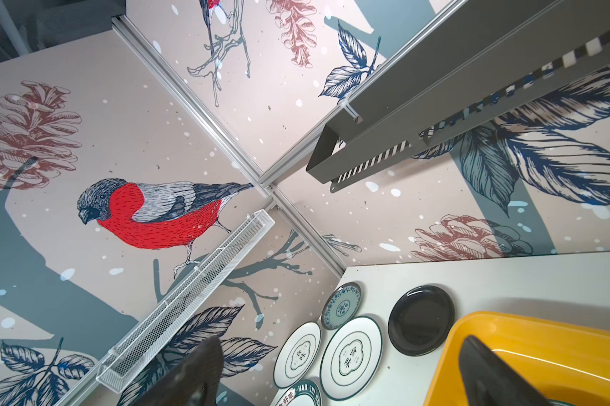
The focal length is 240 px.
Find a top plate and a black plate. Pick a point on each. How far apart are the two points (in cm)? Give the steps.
Top plate: pixel (341, 306), depth: about 73.2 cm
Black plate: pixel (422, 315), depth: about 52.1 cm
Gap in the image plane: about 18.5 cm
Depth gap = 73.2 - 52.1 = 21.1 cm
Straight-line distance = sqrt(gap in the image plane^2 + depth gap^2) = sqrt(18.5^2 + 21.1^2) = 28.1 cm
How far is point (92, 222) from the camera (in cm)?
54.8
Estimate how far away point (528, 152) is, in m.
0.379
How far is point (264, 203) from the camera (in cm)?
77.0
